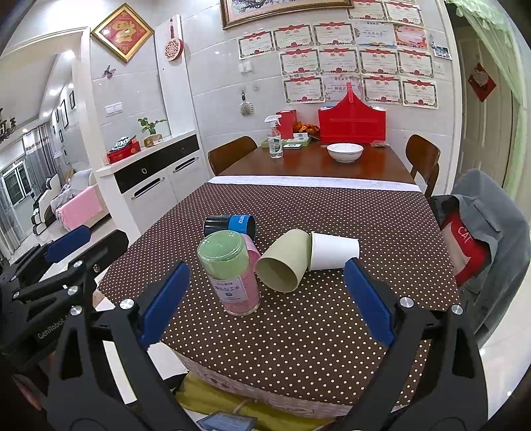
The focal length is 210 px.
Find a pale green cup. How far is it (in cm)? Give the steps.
Location: (282, 276)
Endpoints: (270, 288), (299, 229)
Size in the image = sqrt((299 - 270)^2 + (288 - 229)^2) = 66 px
Actual size: about 11.9 cm
Distance = focal length * actual size / size in the image = 210 * 11.9 / 66 = 37.9 cm
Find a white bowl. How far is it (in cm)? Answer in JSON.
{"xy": [345, 153], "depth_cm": 79.4}
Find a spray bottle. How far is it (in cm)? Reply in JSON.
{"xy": [273, 137], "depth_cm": 97.2}
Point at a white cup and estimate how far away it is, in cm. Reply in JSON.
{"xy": [332, 252], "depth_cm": 33.1}
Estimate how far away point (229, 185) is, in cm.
77.9
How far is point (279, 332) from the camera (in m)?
0.27
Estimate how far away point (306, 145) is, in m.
1.15
